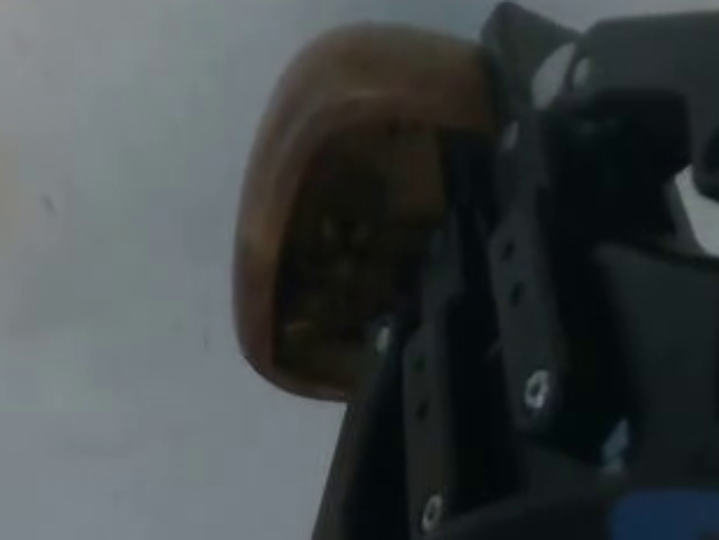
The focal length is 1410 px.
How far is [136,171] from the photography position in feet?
1.540

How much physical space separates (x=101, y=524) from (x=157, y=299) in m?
0.164

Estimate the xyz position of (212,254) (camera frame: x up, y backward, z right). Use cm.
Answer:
(0.5, -49.5, -5.2)

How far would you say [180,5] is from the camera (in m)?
0.418

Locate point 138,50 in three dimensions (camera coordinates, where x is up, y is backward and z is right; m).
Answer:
(0.067, -0.431, -0.067)

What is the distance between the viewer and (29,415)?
579mm

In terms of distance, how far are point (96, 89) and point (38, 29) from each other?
1.04 inches

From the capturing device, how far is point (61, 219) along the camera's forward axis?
49.2cm

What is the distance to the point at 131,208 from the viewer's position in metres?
0.483

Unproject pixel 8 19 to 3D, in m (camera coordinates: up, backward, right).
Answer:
(0.076, -0.429, -0.106)

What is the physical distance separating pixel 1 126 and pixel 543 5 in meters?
0.182

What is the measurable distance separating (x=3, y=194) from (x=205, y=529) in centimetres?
20.9

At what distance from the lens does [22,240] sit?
1.647ft

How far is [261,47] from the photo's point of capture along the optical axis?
16.74 inches

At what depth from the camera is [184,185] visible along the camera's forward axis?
47.1 centimetres

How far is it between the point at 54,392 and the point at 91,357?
31 millimetres

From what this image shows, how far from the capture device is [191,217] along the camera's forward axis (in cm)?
48.3
